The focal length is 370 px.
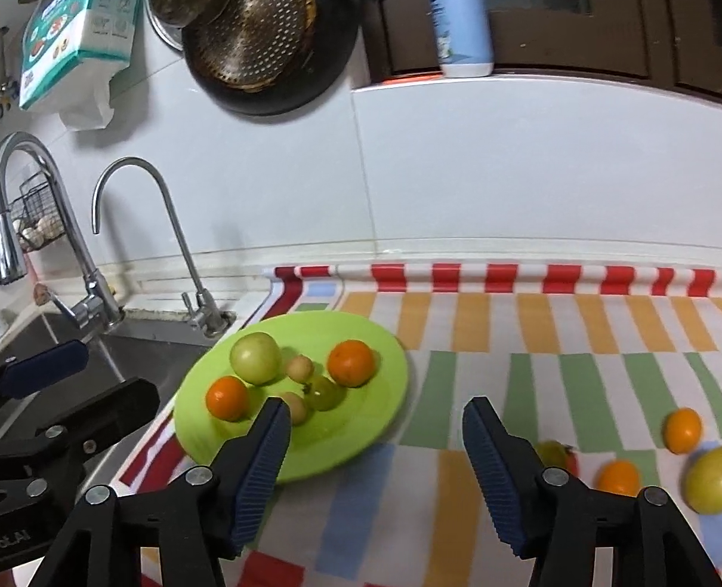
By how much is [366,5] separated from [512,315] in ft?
1.36

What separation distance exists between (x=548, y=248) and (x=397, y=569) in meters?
0.37

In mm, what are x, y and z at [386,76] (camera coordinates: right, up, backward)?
(29, 273, -405)

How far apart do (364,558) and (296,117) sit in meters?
0.44

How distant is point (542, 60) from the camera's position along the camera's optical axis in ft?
1.11

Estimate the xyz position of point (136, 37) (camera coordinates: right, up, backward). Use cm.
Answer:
(-33.8, 38.1, -37.1)

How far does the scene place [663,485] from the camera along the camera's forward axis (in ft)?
0.55

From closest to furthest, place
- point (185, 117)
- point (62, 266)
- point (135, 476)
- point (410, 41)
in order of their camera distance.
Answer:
point (135, 476), point (410, 41), point (185, 117), point (62, 266)

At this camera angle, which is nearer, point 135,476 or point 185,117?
point 135,476

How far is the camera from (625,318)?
0.33 m

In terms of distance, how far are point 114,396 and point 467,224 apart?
0.39 metres

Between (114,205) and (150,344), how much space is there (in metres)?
0.28

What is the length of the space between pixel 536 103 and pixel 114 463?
22.63 inches

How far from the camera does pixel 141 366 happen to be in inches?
17.61

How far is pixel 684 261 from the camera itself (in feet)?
1.09

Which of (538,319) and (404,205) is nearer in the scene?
(538,319)

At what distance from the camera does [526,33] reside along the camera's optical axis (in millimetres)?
329

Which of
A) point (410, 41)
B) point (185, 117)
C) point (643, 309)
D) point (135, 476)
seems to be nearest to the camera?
point (135, 476)

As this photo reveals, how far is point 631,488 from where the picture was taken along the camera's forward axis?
0.530ft

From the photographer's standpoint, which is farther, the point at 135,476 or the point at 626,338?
the point at 626,338

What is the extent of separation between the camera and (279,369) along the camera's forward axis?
340 millimetres

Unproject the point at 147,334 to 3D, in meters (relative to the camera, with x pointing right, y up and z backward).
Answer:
(-0.345, -0.063, -0.518)

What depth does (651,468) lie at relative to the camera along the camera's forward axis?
0.606ft
